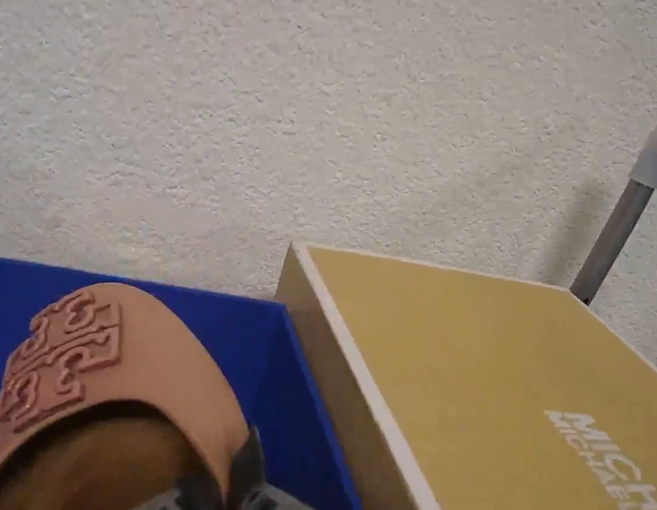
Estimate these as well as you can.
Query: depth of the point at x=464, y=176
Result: approx. 0.314 metres
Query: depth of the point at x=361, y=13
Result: approx. 0.264 metres
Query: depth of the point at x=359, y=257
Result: approx. 0.255 metres
